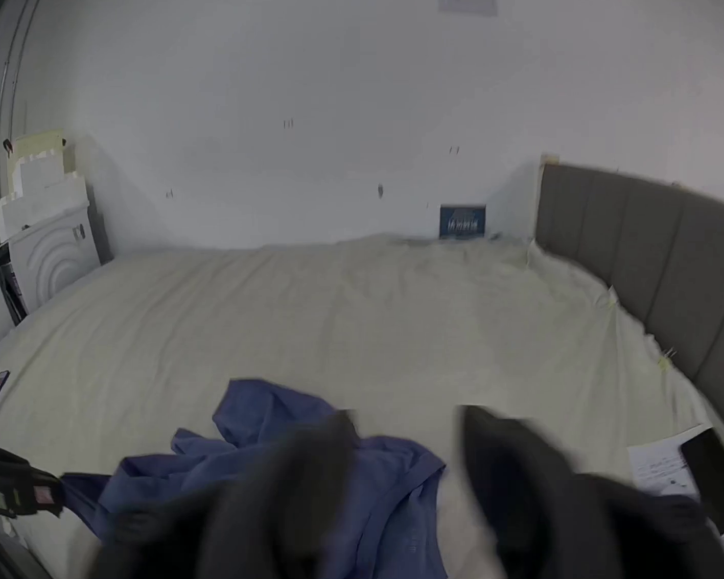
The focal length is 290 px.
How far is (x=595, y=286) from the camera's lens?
1.641ft

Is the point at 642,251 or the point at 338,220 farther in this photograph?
the point at 338,220

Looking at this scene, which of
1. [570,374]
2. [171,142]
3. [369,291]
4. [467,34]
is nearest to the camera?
[570,374]

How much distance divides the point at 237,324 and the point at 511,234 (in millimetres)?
1013

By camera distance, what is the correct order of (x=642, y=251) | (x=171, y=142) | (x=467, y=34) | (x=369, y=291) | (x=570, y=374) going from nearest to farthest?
(x=570, y=374)
(x=642, y=251)
(x=369, y=291)
(x=467, y=34)
(x=171, y=142)

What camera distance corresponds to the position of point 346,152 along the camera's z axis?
99.2cm

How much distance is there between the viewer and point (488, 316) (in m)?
0.511

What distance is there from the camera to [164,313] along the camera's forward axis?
64.4cm

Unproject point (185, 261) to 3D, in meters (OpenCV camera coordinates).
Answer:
(-0.700, -0.104, 1.020)

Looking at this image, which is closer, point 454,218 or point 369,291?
point 369,291

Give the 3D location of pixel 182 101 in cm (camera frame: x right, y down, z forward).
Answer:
(-81.9, -78.9, 94.7)

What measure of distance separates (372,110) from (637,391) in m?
1.087

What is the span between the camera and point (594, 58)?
0.641 meters

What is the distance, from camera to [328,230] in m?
1.131

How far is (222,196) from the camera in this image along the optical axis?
1.120 meters

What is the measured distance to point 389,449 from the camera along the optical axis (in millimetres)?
295

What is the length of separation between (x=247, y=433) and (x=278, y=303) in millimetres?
355

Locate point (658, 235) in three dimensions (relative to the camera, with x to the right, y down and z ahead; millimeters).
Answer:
(521, -98, 323)

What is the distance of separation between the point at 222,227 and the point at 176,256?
23.9 centimetres

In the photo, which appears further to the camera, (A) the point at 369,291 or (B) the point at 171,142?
(B) the point at 171,142

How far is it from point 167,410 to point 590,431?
604 millimetres

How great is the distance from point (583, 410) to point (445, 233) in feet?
2.884

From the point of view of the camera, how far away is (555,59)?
0.696m
